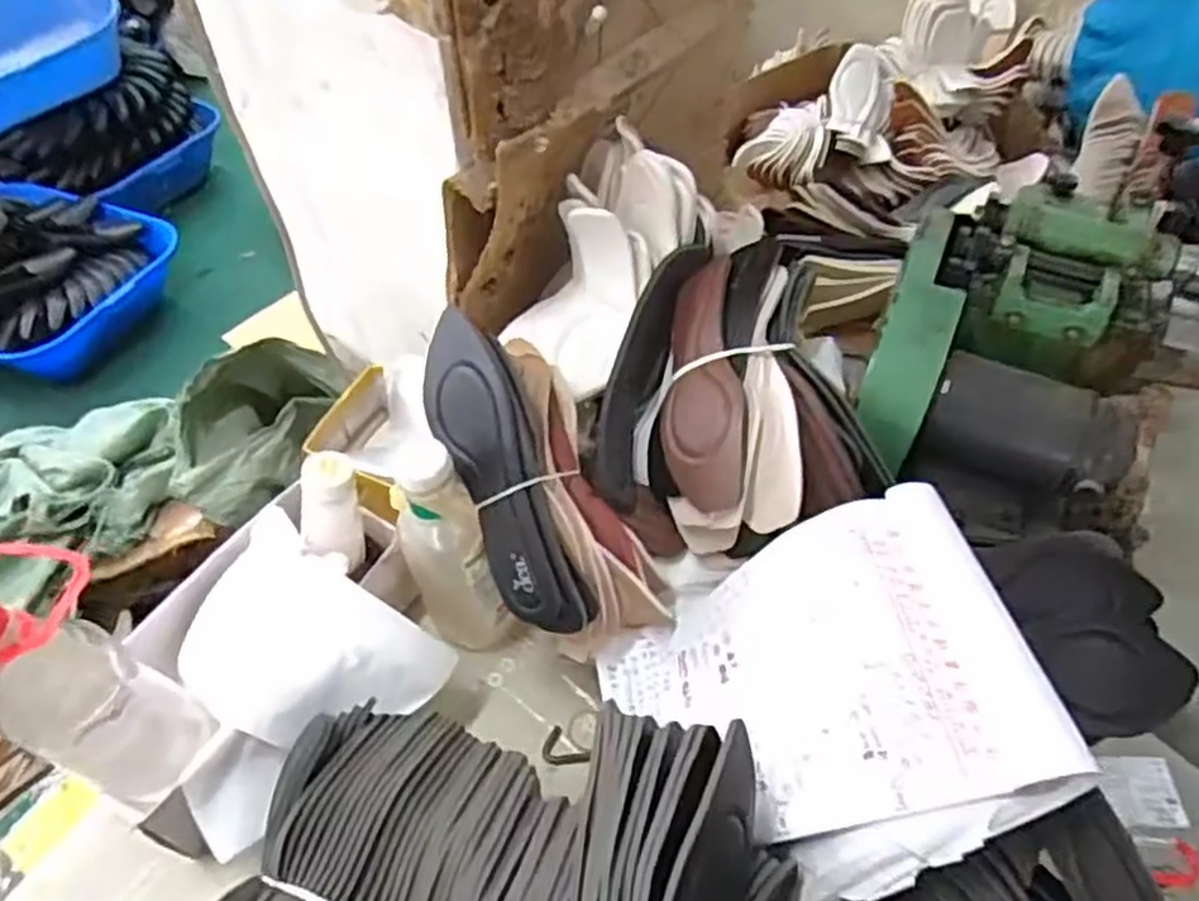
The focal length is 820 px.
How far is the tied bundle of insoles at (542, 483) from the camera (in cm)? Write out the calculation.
Edges: (443, 312), (607, 645)
True size ≈ 29.2 cm
Apparent size = sqrt((607 - 443)^2 + (645 - 312)^2) = 371 px
Distance = focal length * true size / apparent size = 820 * 29.2 / 371 = 64.5 cm
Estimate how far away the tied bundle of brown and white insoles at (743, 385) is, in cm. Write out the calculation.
Edges: (659, 266), (766, 544)
True size ≈ 25.9 cm
Apparent size = sqrt((766 - 659)^2 + (544 - 266)^2) = 298 px
Distance = focal length * true size / apparent size = 820 * 25.9 / 298 = 71.3 cm
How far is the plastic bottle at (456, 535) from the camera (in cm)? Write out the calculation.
Edges: (407, 444), (484, 650)
True size ≈ 17.7 cm
Apparent size = sqrt((484 - 407)^2 + (650 - 444)^2) = 220 px
Distance = focal length * true size / apparent size = 820 * 17.7 / 220 = 66.0 cm
